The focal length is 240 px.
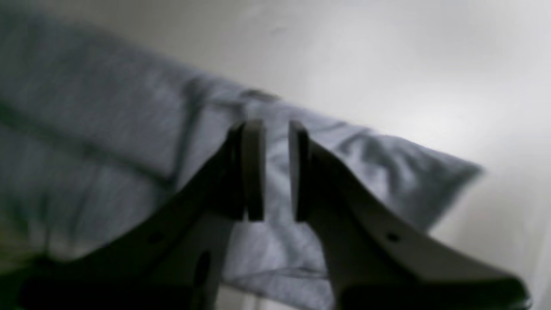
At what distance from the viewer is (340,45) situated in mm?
251

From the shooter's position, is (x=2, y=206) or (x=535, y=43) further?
(x=535, y=43)

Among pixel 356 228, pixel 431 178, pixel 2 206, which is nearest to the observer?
pixel 356 228

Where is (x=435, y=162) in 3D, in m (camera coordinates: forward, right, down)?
(0.260, 0.176, 0.008)

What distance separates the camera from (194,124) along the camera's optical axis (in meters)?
0.224

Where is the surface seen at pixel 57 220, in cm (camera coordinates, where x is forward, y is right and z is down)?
(20.4, -19.2, 5.7)

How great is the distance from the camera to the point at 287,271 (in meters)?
0.231

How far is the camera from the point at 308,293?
9.25 inches

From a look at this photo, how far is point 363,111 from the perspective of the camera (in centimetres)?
25.2

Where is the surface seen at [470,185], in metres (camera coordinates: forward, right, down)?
(0.268, 0.223, 0.035)

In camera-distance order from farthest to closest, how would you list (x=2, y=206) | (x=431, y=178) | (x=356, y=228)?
(x=431, y=178) > (x=2, y=206) > (x=356, y=228)

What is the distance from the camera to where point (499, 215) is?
10.71 inches

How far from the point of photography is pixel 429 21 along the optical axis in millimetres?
269

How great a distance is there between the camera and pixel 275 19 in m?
0.241

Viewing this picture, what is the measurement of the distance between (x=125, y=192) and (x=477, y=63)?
16.01 inches

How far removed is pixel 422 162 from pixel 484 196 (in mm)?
92

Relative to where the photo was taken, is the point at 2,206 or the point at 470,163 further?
the point at 470,163

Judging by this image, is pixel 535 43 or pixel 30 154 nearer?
pixel 30 154

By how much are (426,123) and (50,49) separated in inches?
14.90

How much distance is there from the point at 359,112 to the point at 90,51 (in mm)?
265

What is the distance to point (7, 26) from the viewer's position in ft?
0.660

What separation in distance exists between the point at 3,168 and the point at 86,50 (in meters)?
0.124

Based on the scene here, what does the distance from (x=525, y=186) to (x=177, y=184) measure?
398mm
